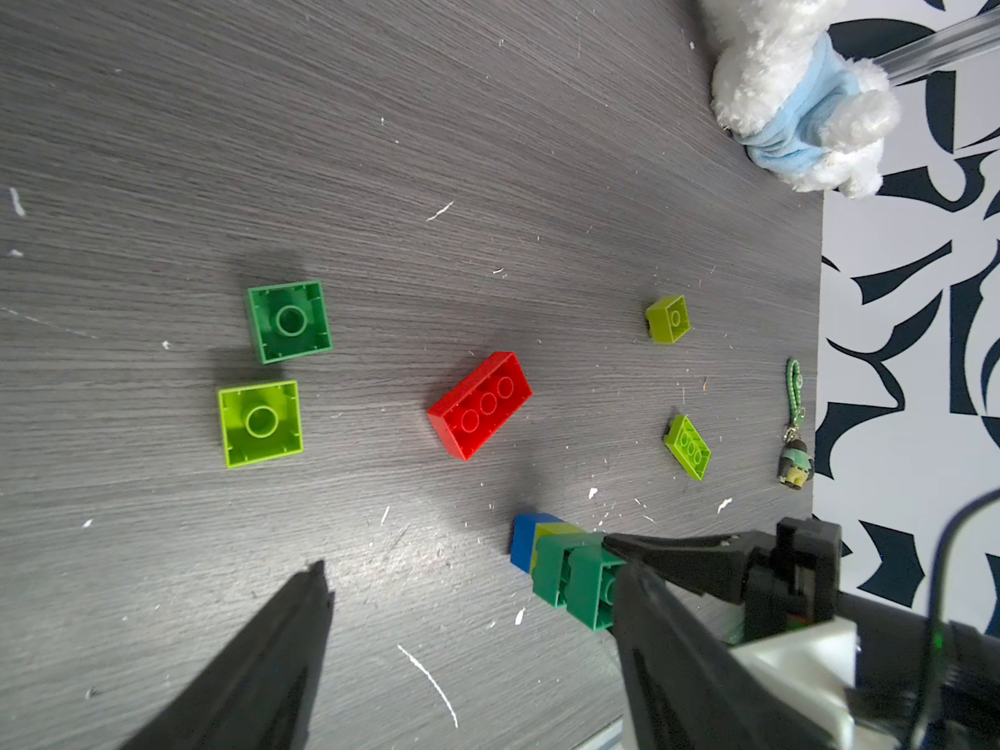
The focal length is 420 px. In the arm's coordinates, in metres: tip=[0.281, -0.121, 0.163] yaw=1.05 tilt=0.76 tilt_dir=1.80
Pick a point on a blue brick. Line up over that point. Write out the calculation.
Blue brick: pixel (526, 522)
Where the gripper would land: (297, 467)
Gap right in the image ~ 0.148 m
Gap up in the image ~ -0.050 m
Image right, in the arm's axes = (cos(yaw), sin(yaw)) = (cos(1.05), sin(1.05)) = (0.498, 0.867)
Image up, in the arm's axes = (-sin(yaw), cos(yaw)) = (-0.867, 0.498)
Move = gap right * image right + gap up * image up = 0.148 * (0.498, 0.867) + (-0.050) * (-0.867, 0.498) = (0.117, 0.103) m
Goal = tip + move = (0.281, -0.121) + (0.117, 0.103) = (0.398, -0.018) m
Length of the move = sqrt(0.117**2 + 0.103**2) = 0.156 m
Lined up before the move (within 0.02 m)? 0.156 >= 0.02, so no
